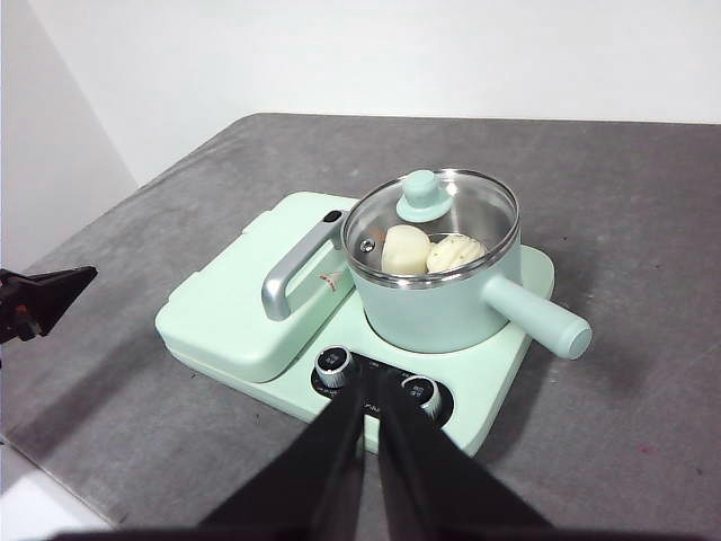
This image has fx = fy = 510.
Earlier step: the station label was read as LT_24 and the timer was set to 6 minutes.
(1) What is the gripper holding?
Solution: The gripper isn't holding anything.
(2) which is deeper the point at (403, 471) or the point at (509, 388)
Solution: The point at (509, 388) sits farther back.
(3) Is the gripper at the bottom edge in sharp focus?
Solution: No, it's blurry
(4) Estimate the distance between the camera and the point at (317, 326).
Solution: It's roughly 49.2 centimeters from the lens.
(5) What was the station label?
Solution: The station label was LT_24.
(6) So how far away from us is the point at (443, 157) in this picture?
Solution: Around 81.3 centimeters.
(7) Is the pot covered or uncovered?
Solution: Covered with a lid
